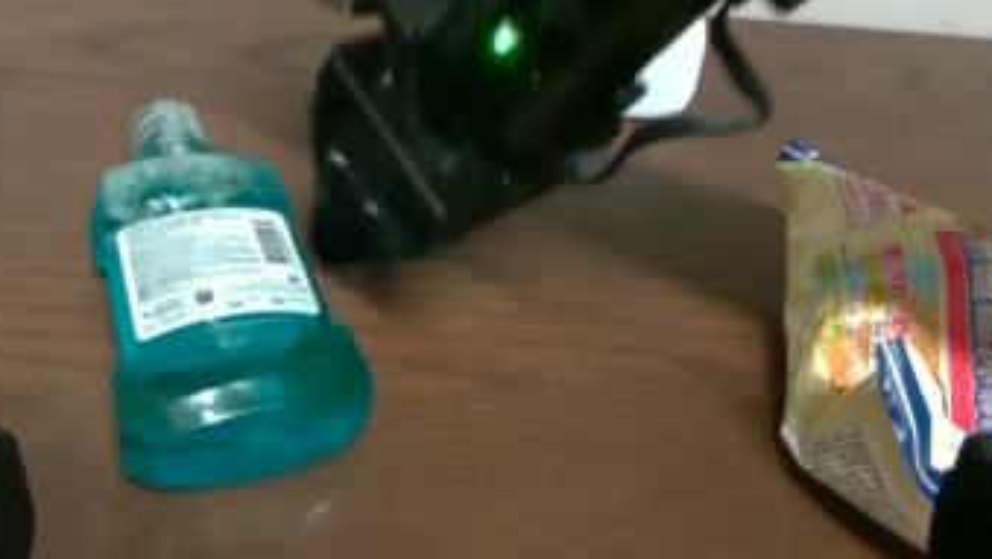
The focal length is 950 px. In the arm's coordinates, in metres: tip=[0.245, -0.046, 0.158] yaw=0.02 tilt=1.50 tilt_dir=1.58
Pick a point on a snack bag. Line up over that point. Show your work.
Snack bag: pixel (876, 408)
Spot straight below the gripper: below the picture
Error right in the picture ≈ 0.146 m
Error up in the picture ≈ 0.145 m
Picture right, in the arm's axes = (cos(yaw), sin(yaw)) = (cos(0.02), sin(0.02)) = (1.000, 0.020)
Picture up, in the arm's axes = (-sin(yaw), cos(yaw)) = (-0.020, 1.000)
Move = error right × picture right + error up × picture up = 0.146 × (1.000, 0.020) + 0.145 × (-0.020, 1.000) = (0.143, 0.148) m
New position = tip + move = (0.245, -0.046) + (0.143, 0.148) = (0.388, 0.102) m
Distance to move = √(0.143² + 0.148²) = 0.206 m
Lined up before moving (within 0.02 m)? 0.206 ≥ 0.02, so no
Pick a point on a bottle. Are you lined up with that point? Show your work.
Bottle: pixel (241, 379)
Spot straight below the gripper: below the picture
Error right in the picture ≈ -0.043 m
Error up in the picture ≈ 0.135 m
Picture right, in the arm's axes = (cos(yaw), sin(yaw)) = (cos(0.02), sin(0.02)) = (1.000, 0.020)
Picture up, in the arm's axes = (-sin(yaw), cos(yaw)) = (-0.020, 1.000)
Move = error right × picture right + error up × picture up = -0.043 × (1.000, 0.020) + 0.135 × (-0.020, 1.000) = (-0.046, 0.134) m
New position = tip + move = (0.245, -0.046) + (-0.046, 0.134) = (0.199, 0.088) m
Distance to move = √((-0.046)² + 0.134²) = 0.142 m
Lined up (within 0.02 m)? 0.142 ≥ 0.02, so no
